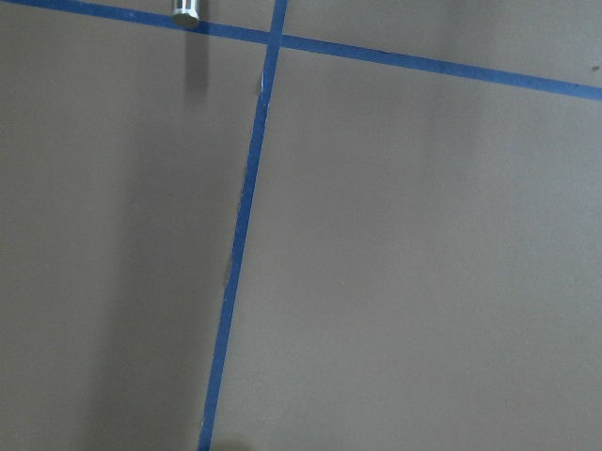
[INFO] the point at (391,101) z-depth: 356 mm
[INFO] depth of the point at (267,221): 359 mm
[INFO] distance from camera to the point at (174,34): 355 mm
